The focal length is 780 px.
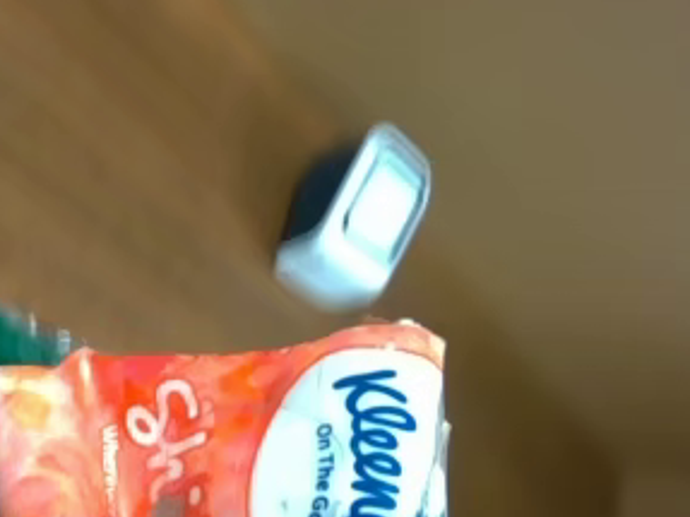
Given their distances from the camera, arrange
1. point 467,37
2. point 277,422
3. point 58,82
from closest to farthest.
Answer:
1. point 277,422
2. point 58,82
3. point 467,37

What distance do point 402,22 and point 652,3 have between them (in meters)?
0.168

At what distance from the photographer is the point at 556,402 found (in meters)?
1.006

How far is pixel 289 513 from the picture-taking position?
92 millimetres

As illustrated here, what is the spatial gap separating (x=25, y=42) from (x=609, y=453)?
36.58 inches

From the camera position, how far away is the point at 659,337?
34.02 inches

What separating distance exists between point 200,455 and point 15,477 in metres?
0.024

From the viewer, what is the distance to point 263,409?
0.101m

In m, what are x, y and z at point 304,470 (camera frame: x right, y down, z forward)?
(-0.005, 0.026, 0.095)

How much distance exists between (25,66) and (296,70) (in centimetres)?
26.0

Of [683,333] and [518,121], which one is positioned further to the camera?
[683,333]

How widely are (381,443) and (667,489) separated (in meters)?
1.161

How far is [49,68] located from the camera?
497 millimetres

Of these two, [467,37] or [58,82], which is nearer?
[58,82]

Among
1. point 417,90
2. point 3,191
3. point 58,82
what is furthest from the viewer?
point 417,90

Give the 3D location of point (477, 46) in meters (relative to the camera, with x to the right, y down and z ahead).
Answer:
(0.095, -0.158, 0.613)

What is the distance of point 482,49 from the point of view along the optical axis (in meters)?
0.614

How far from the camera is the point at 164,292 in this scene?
0.549 m

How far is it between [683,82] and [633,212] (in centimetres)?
15.0

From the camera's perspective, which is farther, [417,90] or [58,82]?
[417,90]

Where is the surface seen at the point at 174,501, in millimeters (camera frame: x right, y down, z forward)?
(-22, 31, 96)

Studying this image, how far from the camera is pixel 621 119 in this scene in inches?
24.98

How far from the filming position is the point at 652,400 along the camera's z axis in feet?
3.194
